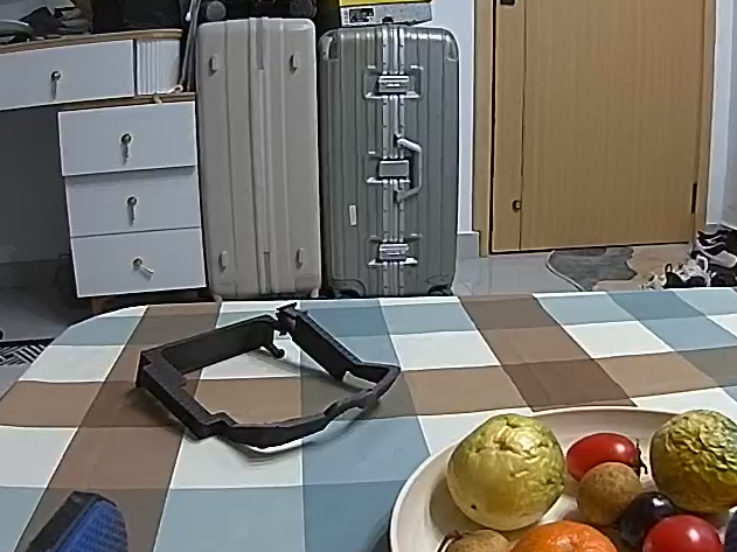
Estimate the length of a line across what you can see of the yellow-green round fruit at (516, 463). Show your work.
Actual size ≈ 5.6 cm
Edges: (463, 516), (550, 430)
Apparent size = √((550 − 463)² + (516 − 430)²) = 122 px
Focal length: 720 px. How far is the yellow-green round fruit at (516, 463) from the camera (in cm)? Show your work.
Distance = focal length × actual size ÷ apparent size = 720 × 5.6 ÷ 122 = 33.0 cm
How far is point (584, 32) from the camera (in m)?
2.736
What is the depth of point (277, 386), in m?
0.495
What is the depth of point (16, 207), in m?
2.047
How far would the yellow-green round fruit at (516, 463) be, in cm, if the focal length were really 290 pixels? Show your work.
Distance = focal length × actual size ÷ apparent size = 290 × 5.6 ÷ 122 = 13.3 cm
